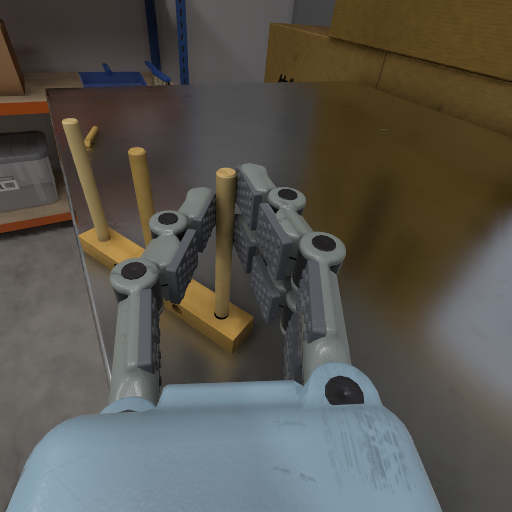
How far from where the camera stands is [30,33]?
1.31 metres

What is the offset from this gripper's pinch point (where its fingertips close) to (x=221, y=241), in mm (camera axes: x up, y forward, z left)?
(-13, 10, 3)

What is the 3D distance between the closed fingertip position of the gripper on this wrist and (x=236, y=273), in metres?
0.11

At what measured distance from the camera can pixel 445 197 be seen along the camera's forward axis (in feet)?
1.28

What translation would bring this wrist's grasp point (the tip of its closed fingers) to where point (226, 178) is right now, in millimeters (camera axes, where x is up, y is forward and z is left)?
(13, -13, -2)

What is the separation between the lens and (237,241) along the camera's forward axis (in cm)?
14.9

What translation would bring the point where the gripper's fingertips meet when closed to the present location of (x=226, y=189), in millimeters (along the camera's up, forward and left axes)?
(10, -9, -1)

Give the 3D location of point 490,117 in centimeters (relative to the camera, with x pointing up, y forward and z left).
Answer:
(30.0, 65.8, -50.8)

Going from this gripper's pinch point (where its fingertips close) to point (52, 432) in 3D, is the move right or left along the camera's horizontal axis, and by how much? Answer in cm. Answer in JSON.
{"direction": "left", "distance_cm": 1.9}

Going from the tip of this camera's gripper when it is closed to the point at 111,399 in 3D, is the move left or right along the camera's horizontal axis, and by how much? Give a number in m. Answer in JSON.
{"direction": "left", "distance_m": 0.021}

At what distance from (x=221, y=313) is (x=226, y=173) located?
9.5cm

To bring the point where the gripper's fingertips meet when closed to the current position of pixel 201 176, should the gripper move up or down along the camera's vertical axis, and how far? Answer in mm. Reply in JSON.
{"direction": "up", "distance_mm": 77}

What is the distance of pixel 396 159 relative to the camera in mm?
472

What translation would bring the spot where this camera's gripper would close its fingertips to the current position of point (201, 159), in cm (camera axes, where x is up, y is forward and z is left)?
(11.0, 26.3, 5.9)

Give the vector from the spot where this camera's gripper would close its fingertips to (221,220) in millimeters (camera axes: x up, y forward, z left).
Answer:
(-3, 2, 2)

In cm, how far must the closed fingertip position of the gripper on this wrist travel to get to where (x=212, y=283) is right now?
10.7

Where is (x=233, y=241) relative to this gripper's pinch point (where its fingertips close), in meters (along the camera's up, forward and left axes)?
(-0.012, 0.016, -0.003)

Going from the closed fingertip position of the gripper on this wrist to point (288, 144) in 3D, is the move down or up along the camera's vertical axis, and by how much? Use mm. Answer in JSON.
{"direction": "up", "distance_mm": 155}
